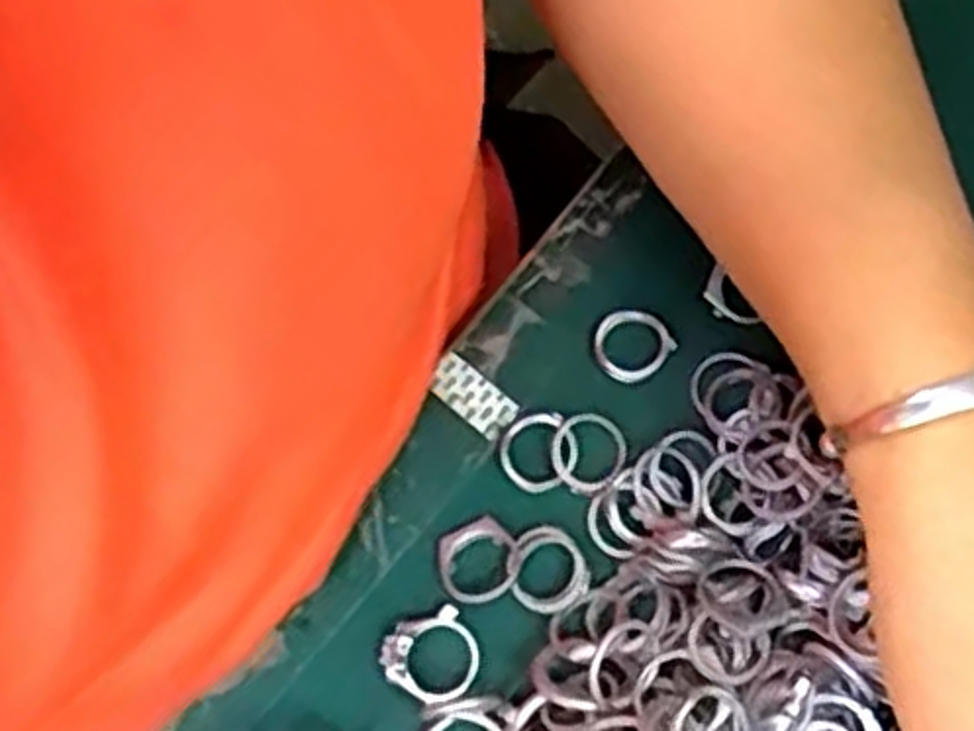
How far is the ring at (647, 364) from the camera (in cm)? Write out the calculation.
Opposite edges: (592, 346), (677, 346)
Real size ≈ 2.5 cm
Size in pixels = 677 - 592 = 85 px
Focal length ≈ 1220 px
Depth = focal length * real size / size in pixels = 1220 * 2.5 / 85 = 35.9 cm
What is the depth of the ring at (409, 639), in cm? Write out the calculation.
Opposite edges: (384, 677), (477, 642)
Real size ≈ 2.6 cm
Size in pixels = sqrt((477 - 384)^2 + (677 - 642)^2) = 99 px
Depth = focal length * real size / size in pixels = 1220 * 2.6 / 99 = 32.0 cm
